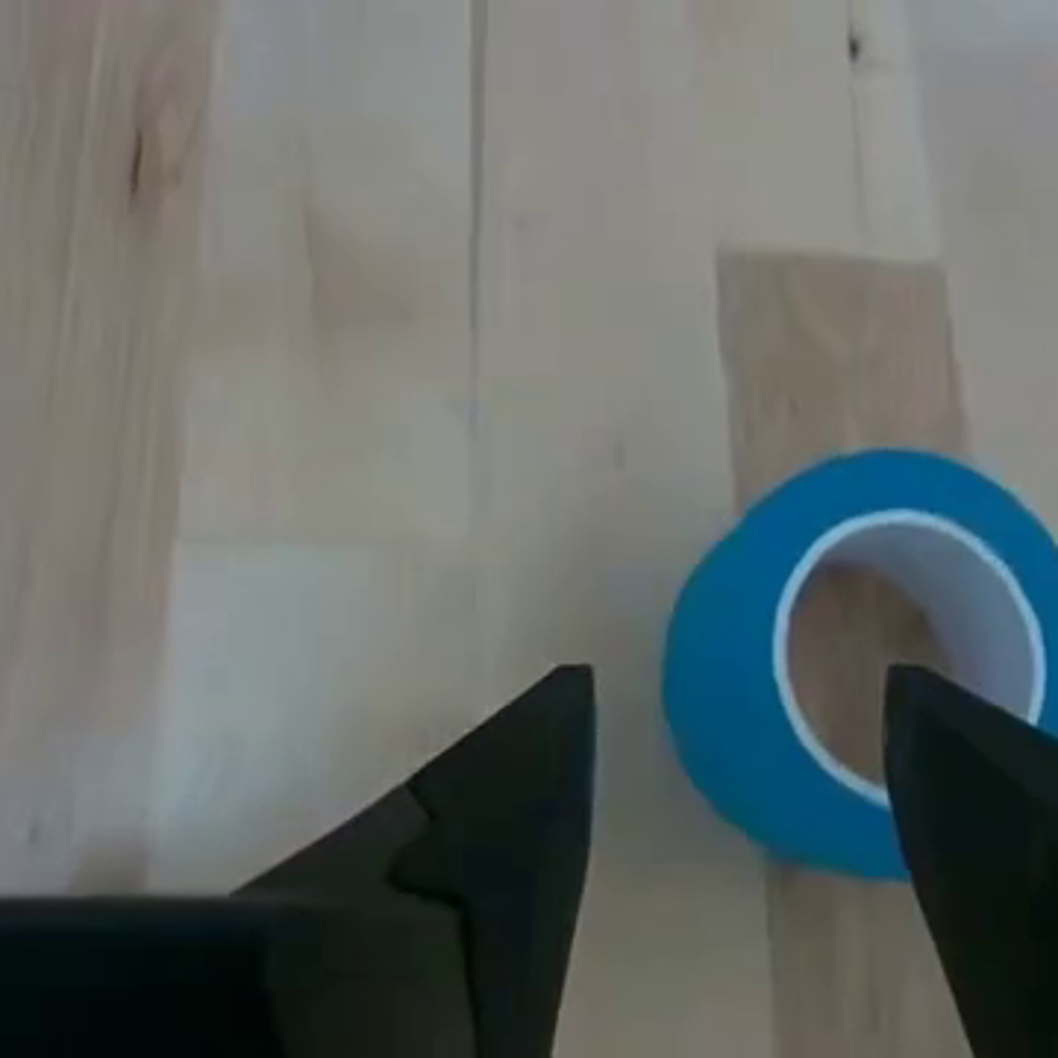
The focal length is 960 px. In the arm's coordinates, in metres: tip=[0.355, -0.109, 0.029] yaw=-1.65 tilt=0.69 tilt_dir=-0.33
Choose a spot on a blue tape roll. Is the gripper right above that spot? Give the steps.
Blue tape roll: pixel (897, 512)
Spot straight below the gripper: (693, 731)
Gap right in the image: about 0.030 m
Gap up in the image: about 0.031 m
Image right, in the arm's axes = (cos(yaw), sin(yaw)) = (cos(-1.65), sin(-1.65)) = (-0.079, -0.997)
Image up, in the arm's axes = (-sin(yaw), cos(yaw)) = (0.997, -0.079)
Move = gap right * image right + gap up * image up = 0.030 * (-0.079, -0.997) + 0.031 * (0.997, -0.079) = (0.029, -0.032) m
New position = tip + move = (0.355, -0.109) + (0.029, -0.032) = (0.384, -0.141) m
Length of the move = sqrt(0.029^2 + (-0.032)^2) = 0.043 m
Lined up (within 0.02 m)? 0.043 >= 0.02, so no
